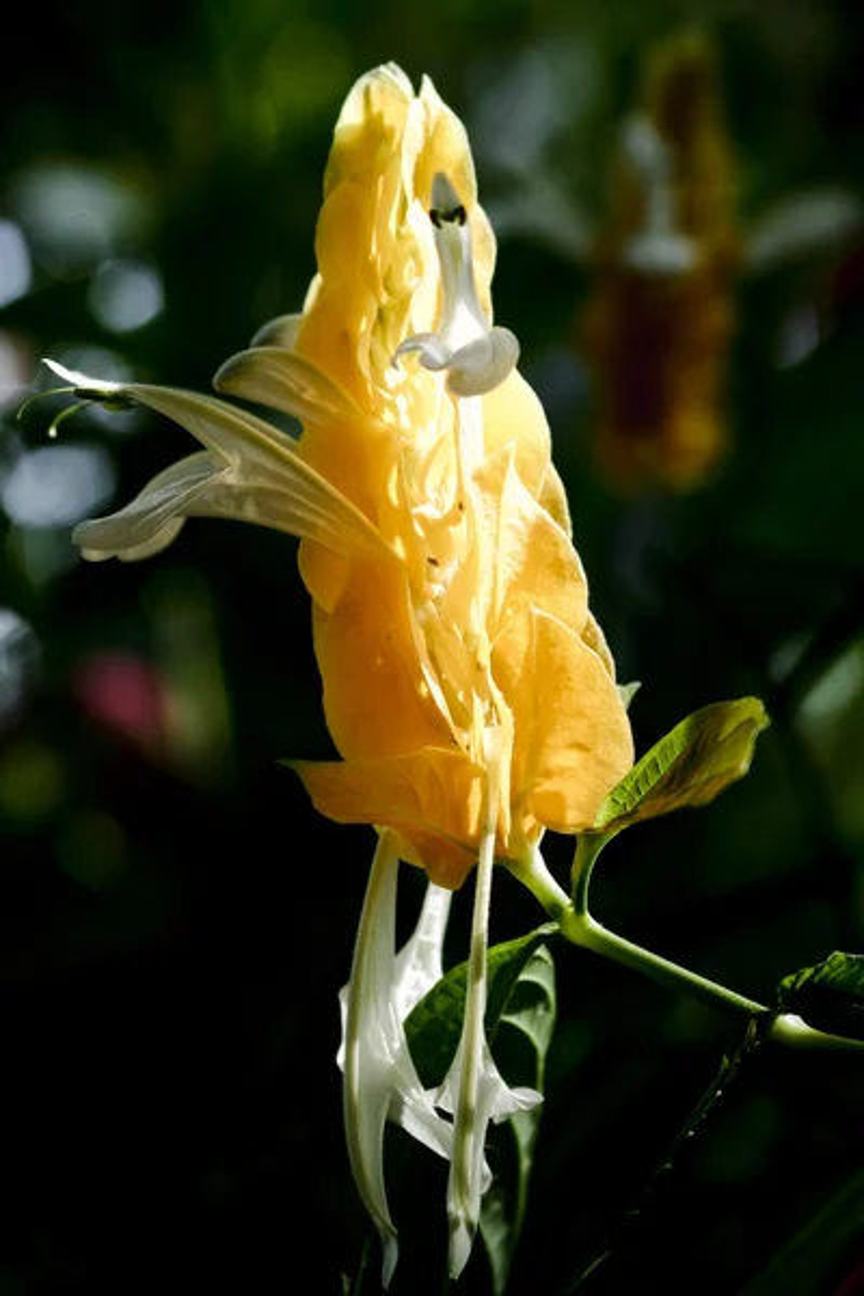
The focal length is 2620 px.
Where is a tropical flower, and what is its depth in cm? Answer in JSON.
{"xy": [407, 592], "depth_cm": 25.0}
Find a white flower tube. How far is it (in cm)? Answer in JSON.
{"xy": [383, 1055], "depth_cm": 25.5}
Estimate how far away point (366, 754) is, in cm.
25.3
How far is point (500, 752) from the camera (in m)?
0.25
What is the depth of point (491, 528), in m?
0.25
